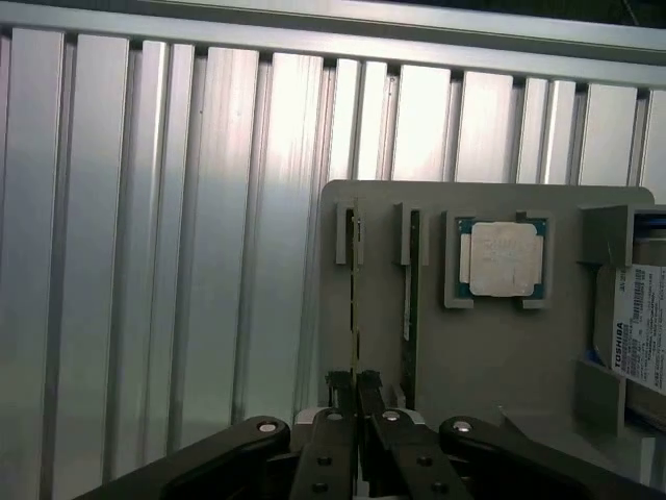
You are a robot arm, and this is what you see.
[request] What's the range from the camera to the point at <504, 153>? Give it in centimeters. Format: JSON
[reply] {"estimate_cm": 25.6}
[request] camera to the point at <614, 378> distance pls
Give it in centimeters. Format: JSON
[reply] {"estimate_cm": 22.1}
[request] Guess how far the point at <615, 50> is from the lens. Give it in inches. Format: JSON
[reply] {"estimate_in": 10.1}
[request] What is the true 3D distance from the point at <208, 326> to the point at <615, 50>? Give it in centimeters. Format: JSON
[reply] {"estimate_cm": 30.9}
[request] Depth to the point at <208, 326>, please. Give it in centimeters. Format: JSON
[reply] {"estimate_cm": 25.6}
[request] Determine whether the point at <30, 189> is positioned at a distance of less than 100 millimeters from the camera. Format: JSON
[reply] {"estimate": false}
